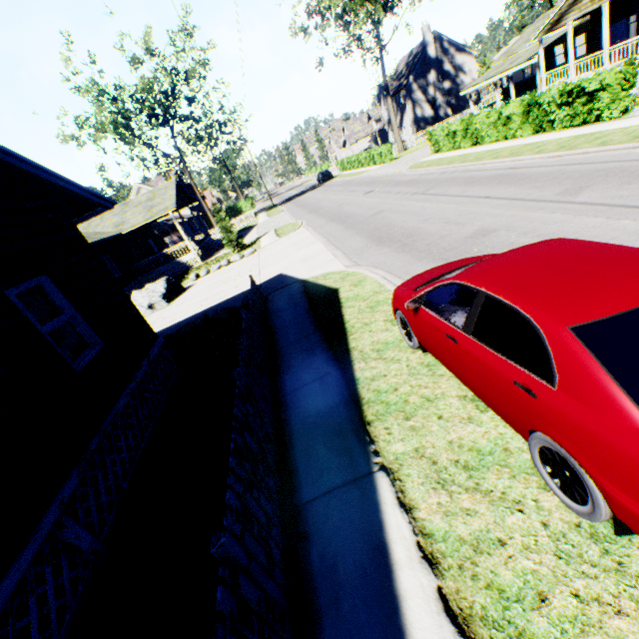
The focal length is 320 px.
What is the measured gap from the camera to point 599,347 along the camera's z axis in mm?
2266

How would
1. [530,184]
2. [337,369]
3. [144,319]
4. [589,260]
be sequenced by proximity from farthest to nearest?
[530,184] > [144,319] > [337,369] > [589,260]

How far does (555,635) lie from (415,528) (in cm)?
114

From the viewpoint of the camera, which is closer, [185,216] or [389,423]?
[389,423]

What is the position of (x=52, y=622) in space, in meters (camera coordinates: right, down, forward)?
(-2.99, 3.39, 3.57)

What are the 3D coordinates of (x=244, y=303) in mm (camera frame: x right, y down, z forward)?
(-2590, -566, 10977)

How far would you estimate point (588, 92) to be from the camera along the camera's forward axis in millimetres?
13617

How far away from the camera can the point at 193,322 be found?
1132cm

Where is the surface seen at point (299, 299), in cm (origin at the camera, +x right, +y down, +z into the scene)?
(-62, -62, 972)

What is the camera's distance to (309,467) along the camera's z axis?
13.7 ft

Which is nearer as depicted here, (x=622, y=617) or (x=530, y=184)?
(x=622, y=617)

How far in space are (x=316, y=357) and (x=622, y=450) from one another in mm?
4853

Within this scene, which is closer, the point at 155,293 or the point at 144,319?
the point at 144,319

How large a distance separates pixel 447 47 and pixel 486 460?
56.4 m

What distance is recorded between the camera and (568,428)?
7.72ft

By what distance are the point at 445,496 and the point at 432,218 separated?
34.1ft

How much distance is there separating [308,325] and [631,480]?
6331mm

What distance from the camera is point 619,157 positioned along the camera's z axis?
9508mm

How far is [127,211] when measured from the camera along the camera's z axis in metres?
26.0

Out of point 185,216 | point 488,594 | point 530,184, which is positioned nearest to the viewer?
point 488,594

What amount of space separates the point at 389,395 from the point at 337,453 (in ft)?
3.74

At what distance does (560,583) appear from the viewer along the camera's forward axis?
2.37 meters

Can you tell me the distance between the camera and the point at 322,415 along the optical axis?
4922 millimetres
